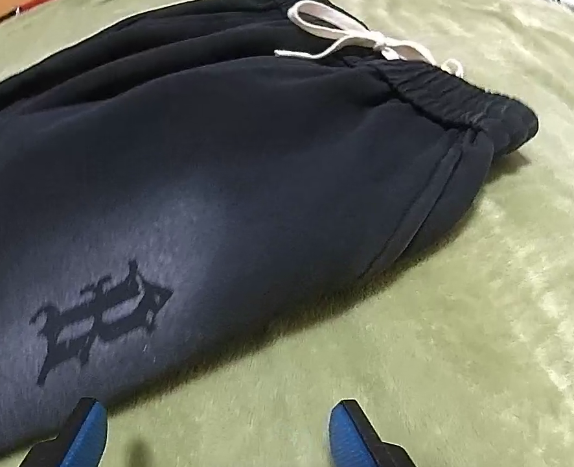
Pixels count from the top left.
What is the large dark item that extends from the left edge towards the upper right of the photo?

It is a pair of dark pants.

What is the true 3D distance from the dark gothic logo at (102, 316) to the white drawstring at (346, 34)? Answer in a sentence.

The segment joining the dark gothic logo at (102, 316) and the white drawstring at (346, 34) has a length of 26 centimeters.

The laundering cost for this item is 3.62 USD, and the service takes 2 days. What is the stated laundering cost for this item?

The stated laundering cost is 3.62 USD.

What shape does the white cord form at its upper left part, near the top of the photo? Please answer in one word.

Loop

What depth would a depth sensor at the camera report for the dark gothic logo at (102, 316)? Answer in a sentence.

The camera sees the dark gothic logo at (102, 316) at a depth of 15 centimeters.

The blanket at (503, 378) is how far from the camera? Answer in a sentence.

The z-distance from the camera to the blanket at (503, 378) is 14 centimeters.

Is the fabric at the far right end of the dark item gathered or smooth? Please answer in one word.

Gathered

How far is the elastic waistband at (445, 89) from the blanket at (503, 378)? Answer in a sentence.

The estimated distance from the blanket at (503, 378) to the elastic waistband at (445, 89) is 18 centimeters.

